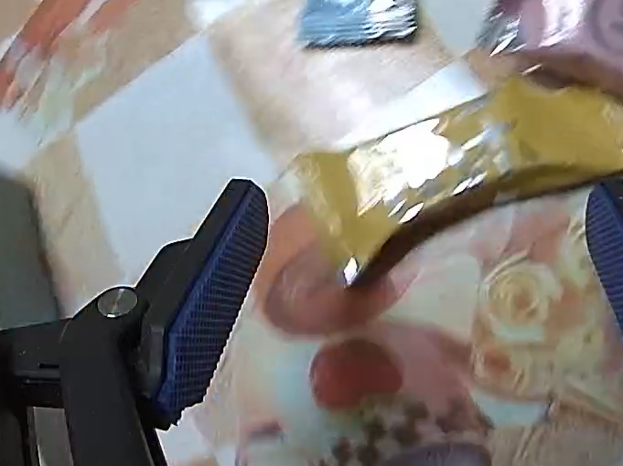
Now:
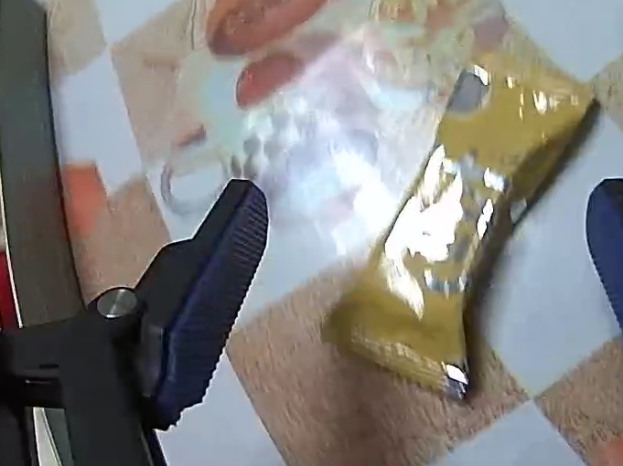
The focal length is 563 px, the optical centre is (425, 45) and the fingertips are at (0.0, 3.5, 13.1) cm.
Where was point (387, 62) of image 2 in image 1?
[500, 369]
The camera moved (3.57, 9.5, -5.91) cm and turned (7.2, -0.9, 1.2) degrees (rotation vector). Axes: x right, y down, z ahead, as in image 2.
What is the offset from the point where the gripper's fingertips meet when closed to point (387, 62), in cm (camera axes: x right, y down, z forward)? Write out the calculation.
Same point in image 1: (500, 369)
Lens distortion: too large to triangulate
Estimated depth ~ 17.6 cm
Right of the camera = (x - centre x) * depth / focal length = (387 - 425) * 17.6 / 563 = -1.2 cm
Down from the camera = (y - centre y) * depth / focal length = (62 - 45) * 17.6 / 563 = 0.5 cm
From the fingertips = (right, down, depth) - fingertips = (-1.2, 0.5, 17.6) - (0.0, 3.5, 13.1) = (-1.2, -3.0, 4.5) cm
Would closing now pinch that exact spot? no
